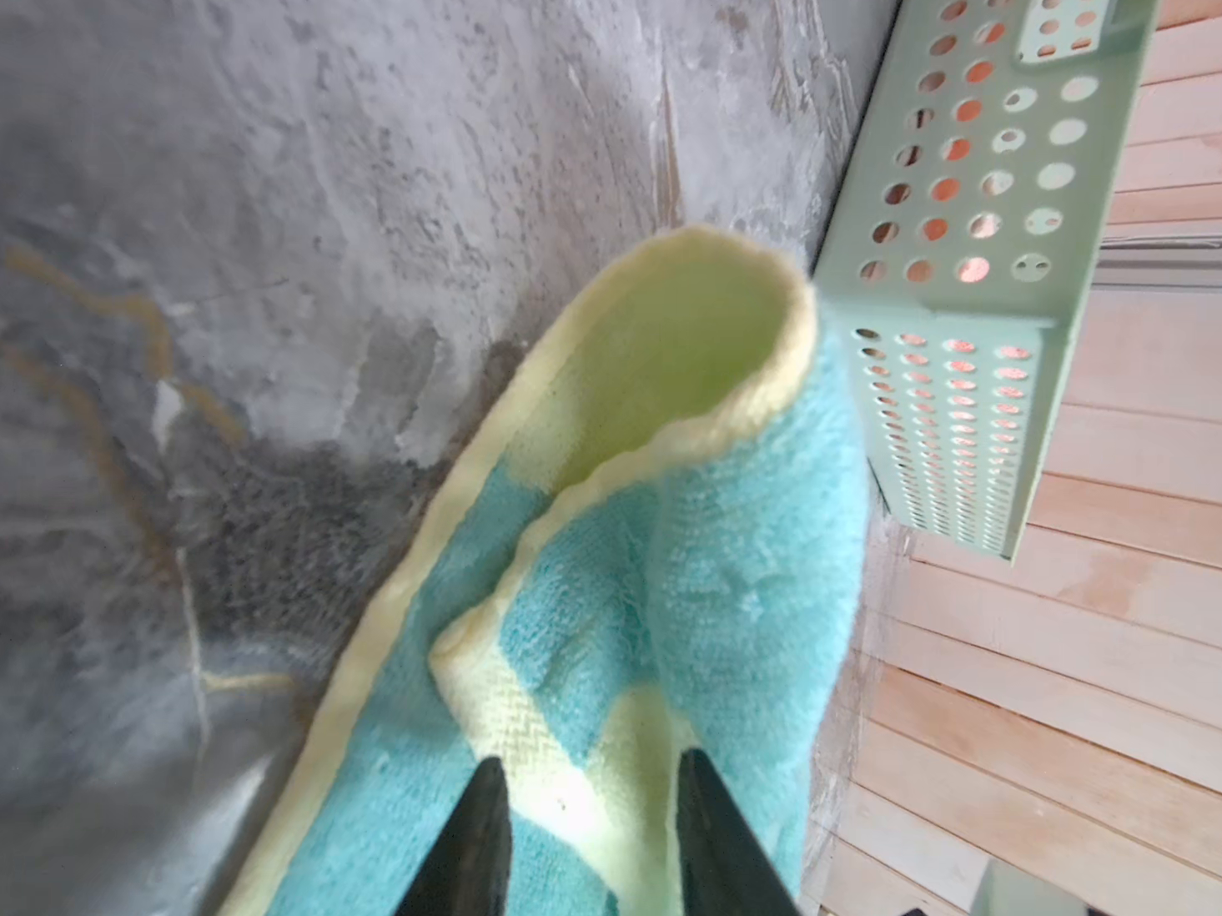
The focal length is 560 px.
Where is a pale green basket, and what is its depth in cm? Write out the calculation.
Pixel: (973, 203)
Opposite edges: (842, 190), (1095, 255)
Size in the image = sqrt((1095 - 842)**2 + (255 - 190)**2) = 261 px
Actual size ~ 8.5 cm
Distance from the camera = focal length * actual size / size in the image = 560 * 8.5 / 261 = 18.2 cm
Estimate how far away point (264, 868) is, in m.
0.089
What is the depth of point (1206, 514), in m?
0.533
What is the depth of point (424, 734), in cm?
10.5
